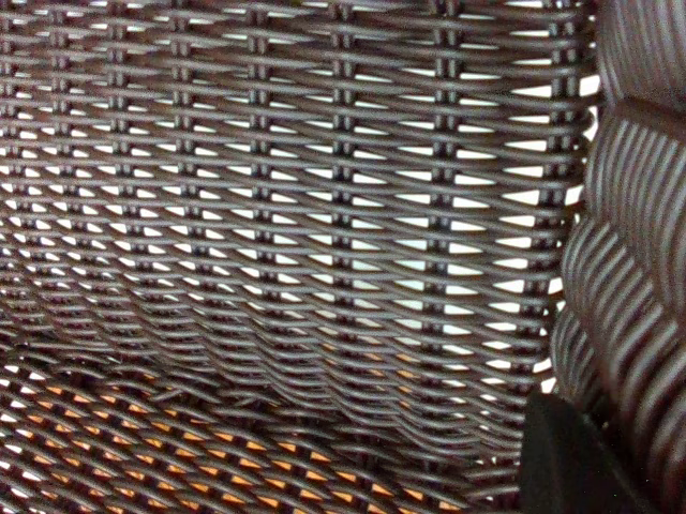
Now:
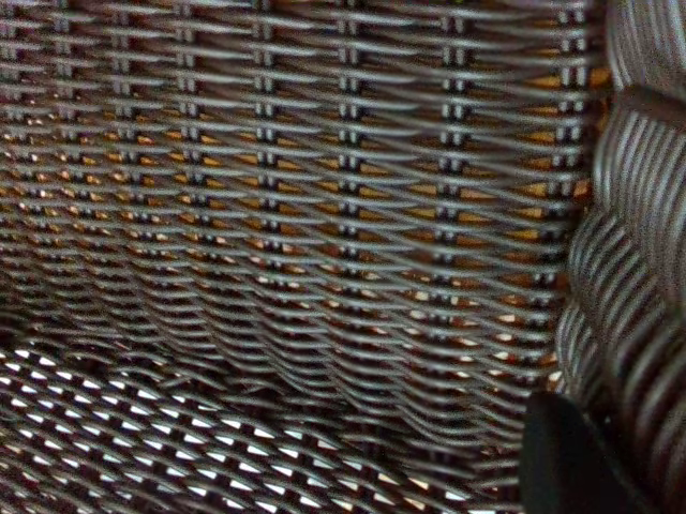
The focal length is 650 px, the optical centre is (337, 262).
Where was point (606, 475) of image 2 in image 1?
on the gripper
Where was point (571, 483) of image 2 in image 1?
on the gripper
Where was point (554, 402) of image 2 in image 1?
on the gripper
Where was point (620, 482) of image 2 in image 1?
on the gripper
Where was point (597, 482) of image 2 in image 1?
on the gripper
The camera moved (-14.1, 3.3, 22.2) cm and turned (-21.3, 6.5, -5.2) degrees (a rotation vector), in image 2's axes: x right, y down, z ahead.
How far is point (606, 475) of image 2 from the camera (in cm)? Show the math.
Match in image 1: it moves with the camera, so can't triangulate
Estimated depth: about 9.4 cm
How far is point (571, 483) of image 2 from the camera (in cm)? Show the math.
Match in image 1: it moves with the camera, so can't triangulate
Estimated depth: about 9.2 cm
